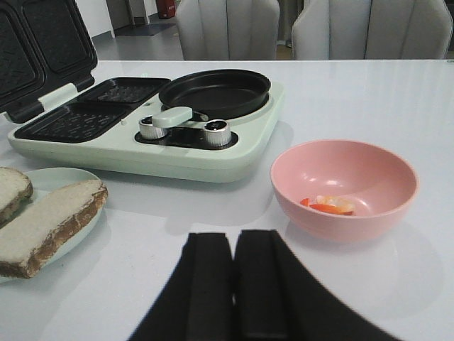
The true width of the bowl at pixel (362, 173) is 120 mm.
